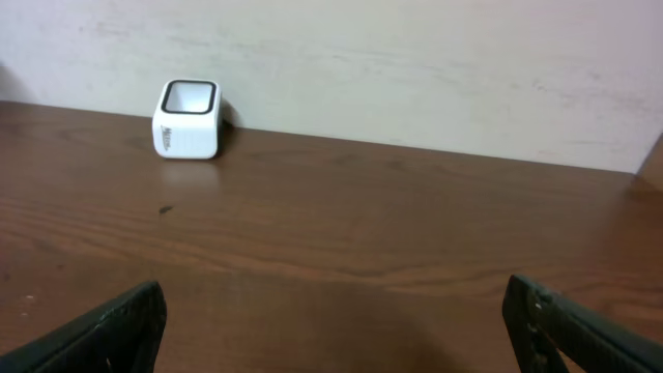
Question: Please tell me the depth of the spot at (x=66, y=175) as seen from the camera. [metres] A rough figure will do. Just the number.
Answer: 0.42

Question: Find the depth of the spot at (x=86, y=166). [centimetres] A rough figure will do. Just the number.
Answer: 45

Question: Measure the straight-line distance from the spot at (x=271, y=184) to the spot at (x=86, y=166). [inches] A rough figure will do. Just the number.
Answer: 10

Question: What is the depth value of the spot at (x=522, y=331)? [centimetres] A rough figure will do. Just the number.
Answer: 9

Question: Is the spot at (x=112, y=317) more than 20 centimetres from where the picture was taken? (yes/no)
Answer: No.

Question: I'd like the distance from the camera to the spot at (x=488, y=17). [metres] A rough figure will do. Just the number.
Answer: 0.48

